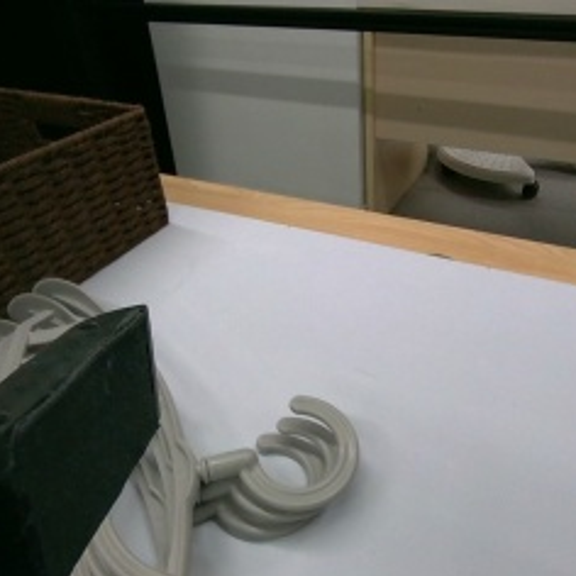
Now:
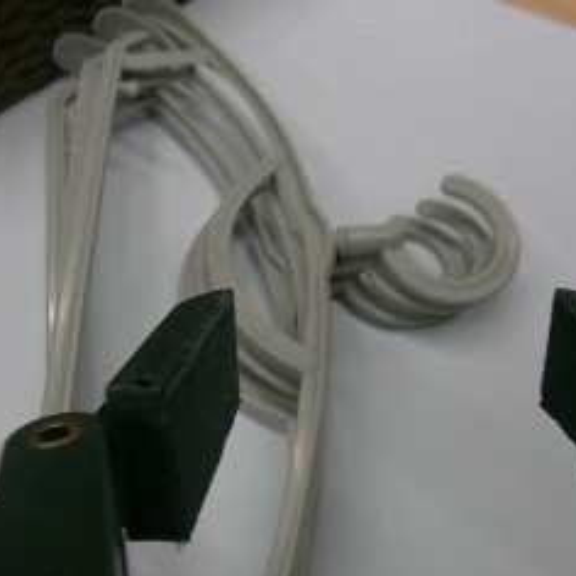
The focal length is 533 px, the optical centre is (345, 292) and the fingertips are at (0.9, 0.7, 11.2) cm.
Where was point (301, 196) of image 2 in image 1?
[172, 433]
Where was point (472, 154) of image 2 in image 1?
[330, 370]
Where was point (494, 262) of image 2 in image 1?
[337, 465]
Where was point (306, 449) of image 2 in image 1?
out of view
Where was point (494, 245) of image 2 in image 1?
[338, 450]
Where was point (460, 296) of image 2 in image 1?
[310, 501]
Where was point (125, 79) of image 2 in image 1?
[31, 352]
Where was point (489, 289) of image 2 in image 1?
[335, 490]
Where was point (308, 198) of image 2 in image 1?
[177, 435]
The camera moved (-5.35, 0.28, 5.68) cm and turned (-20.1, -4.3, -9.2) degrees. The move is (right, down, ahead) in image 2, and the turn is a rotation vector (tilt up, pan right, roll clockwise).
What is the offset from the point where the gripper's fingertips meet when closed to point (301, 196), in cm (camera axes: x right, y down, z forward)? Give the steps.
Same point in image 1: (172, 433)
Lens distortion: small
Corrected for the turn = (172, 433) rotated by (20.1, 4.3, 9.2) degrees = (214, 218)
Disparity in x = 214 - 301 = -87 px
Pixels from centre = 214 - 345 = -131 px
Depth = (focal length * move right - pixels from centre * move ahead) / disparity = (533 * (-5.35) - (-131) * 5.68) / (-87) = (-2851.55 - (-744.08)) / (-87) = -2107.47 / (-87) = 24.2 cm
Right of the camera = (x - centre x) * depth / focal length = (301 - 345) * 24.2 / 533 = -2.0 cm
Down from the camera = (y - centre y) * depth / focal length = (196 - 292) * 24.2 / 533 = -4.4 cm
Offset = (right, down, depth) - fingertips = (-2.0, -4.4, 24.2) - (0.9, 0.7, 11.2) = (-2.9, -5.1, 13.0) cm
Between the fingers? no
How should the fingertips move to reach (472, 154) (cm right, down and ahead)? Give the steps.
Same point in image 1: (330, 370)
Lens distortion: small
Corrected for the turn = (330, 370) rotated by (20.1, 4.3, 9.2) degrees = (373, 181)
Disparity in x = 373 - 472 = -99 px
Pixels from centre = 373 - 345 = 28 px
Depth = (focal length * move right - pixels from centre * move ahead) / disparity = (533 * (-5.35) - 28 * 5.68) / (-99) = (-2851.55 - 159.04) / (-99) = -3010.59 / (-99) = 30.4 cm
Right of the camera = (x - centre x) * depth / focal length = (472 - 345) * 30.4 / 533 = 7.2 cm
Down from the camera = (y - centre y) * depth / focal length = (154 - 292) * 30.4 / 533 = -7.9 cm
Offset = (right, down, depth) - fingertips = (7.2, -7.9, 30.4) - (0.9, 0.7, 11.2) = (6.3, -8.6, 19.2) cm
Between the fingers? no
